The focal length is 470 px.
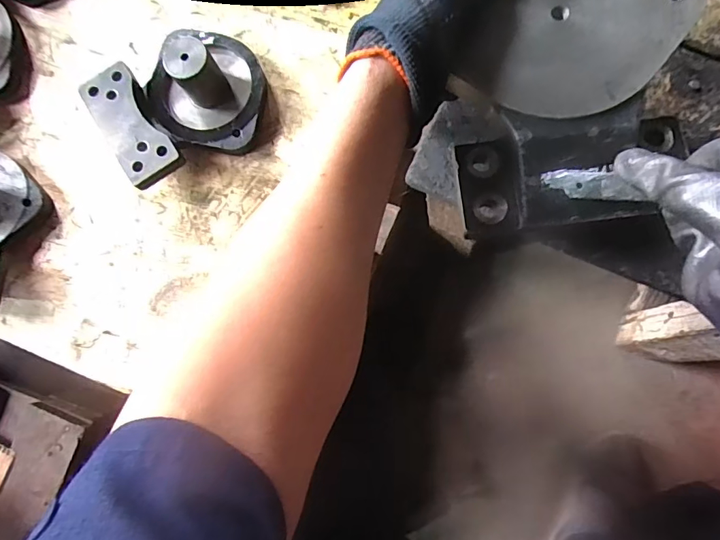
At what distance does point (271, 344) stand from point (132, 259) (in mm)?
409

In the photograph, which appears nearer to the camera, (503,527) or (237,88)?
(237,88)

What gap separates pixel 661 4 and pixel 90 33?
1.928ft

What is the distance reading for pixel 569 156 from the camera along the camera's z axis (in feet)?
0.931

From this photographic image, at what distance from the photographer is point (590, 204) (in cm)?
28.7

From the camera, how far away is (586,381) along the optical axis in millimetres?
600

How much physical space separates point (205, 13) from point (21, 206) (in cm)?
30.3

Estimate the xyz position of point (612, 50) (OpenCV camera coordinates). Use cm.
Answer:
(15.1, -13.1, 28.0)

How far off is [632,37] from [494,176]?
4.39 inches

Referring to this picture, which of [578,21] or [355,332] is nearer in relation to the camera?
[355,332]

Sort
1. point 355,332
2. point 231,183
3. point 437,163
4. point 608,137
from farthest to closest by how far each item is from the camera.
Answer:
point 231,183 → point 437,163 → point 608,137 → point 355,332

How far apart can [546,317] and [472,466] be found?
0.725 feet

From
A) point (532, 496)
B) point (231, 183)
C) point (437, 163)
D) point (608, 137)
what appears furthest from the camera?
point (532, 496)

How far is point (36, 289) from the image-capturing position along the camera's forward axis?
0.512 metres

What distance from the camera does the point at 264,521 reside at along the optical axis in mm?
156

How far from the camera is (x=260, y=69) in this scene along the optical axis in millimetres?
537

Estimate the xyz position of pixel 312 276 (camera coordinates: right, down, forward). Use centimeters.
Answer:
(-2.0, 0.3, 20.0)

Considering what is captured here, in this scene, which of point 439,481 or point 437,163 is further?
point 439,481

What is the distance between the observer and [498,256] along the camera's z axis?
2.093 ft

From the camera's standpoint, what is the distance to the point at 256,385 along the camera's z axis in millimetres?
178

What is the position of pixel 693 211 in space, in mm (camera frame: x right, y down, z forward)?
(158, -28, 222)

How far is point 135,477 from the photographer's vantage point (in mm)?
146

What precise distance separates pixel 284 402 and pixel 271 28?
513 millimetres
